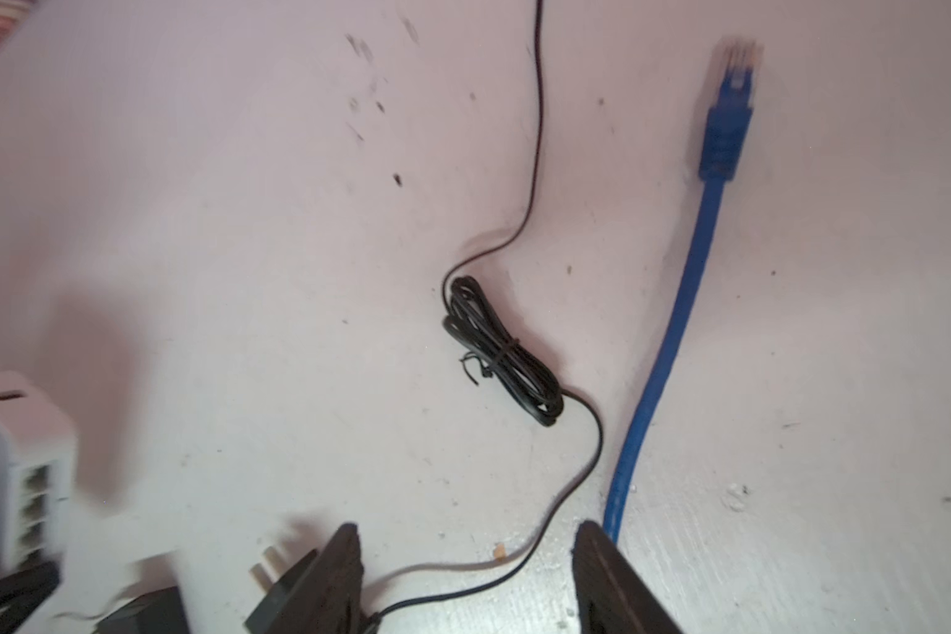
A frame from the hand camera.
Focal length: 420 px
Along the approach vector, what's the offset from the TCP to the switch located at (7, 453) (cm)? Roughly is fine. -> 8
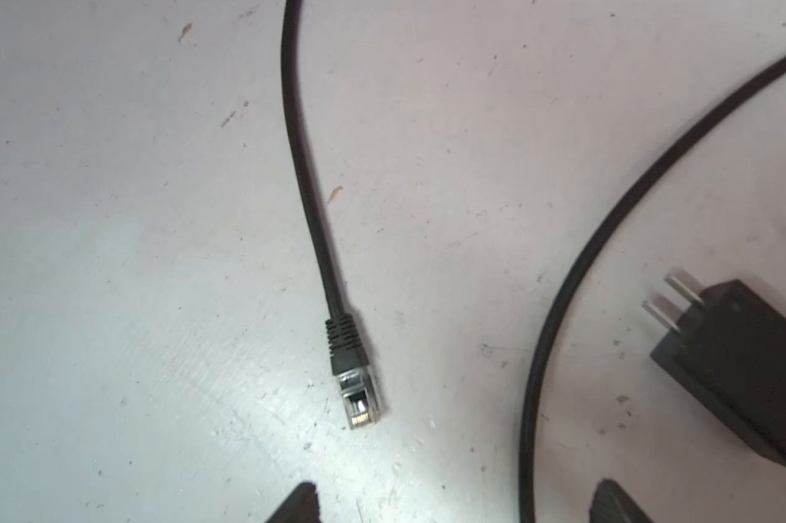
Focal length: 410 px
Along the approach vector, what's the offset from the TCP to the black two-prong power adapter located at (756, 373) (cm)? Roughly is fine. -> 4
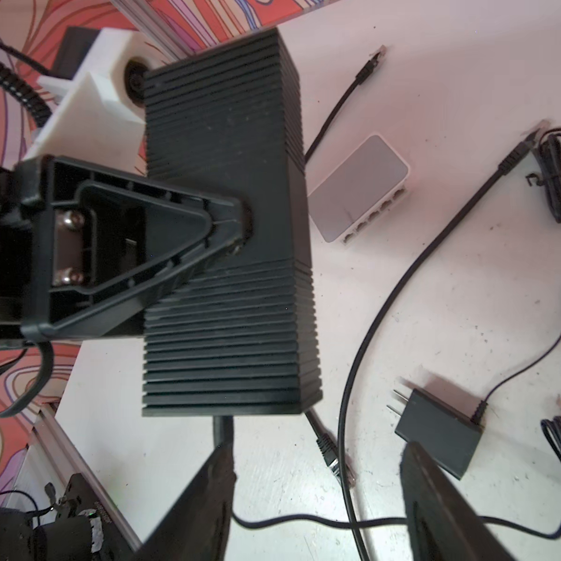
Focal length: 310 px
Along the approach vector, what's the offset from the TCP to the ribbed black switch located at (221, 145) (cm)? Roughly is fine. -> 7
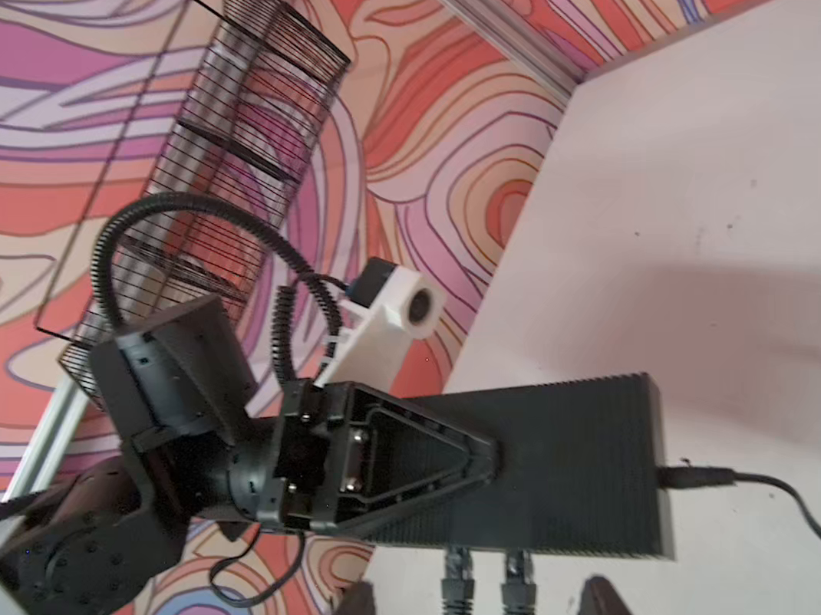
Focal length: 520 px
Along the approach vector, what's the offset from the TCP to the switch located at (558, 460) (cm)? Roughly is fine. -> 11
